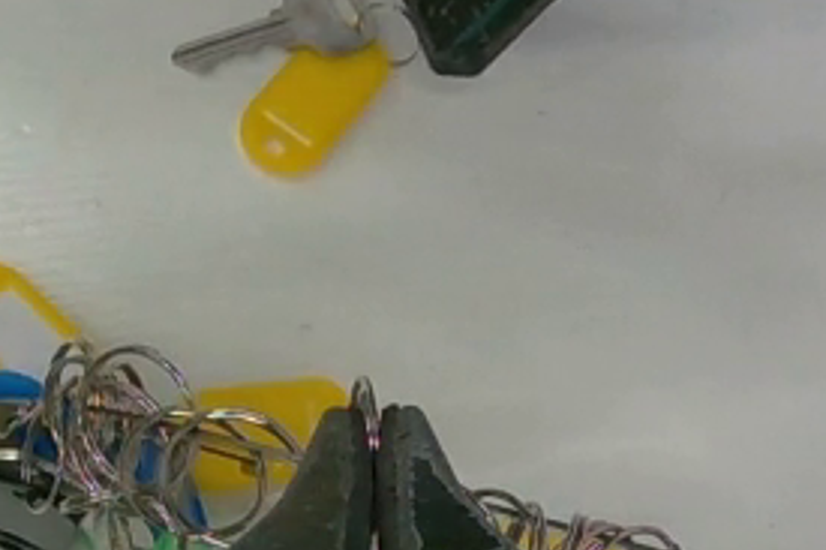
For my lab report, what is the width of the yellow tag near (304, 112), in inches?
Best guess: 0.8 in.
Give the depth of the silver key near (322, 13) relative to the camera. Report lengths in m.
Roughly 0.299 m.
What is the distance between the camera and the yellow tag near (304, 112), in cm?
Approximately 28.9 cm.
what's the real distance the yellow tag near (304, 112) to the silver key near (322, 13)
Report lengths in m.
0.029 m
